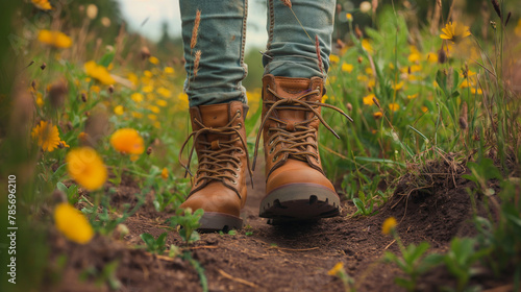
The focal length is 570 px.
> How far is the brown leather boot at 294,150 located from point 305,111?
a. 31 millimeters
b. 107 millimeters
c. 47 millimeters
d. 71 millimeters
d
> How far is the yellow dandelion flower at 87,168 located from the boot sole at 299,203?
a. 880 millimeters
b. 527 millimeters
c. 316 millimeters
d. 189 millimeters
c
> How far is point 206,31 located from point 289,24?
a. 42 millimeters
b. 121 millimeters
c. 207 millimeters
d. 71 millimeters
b
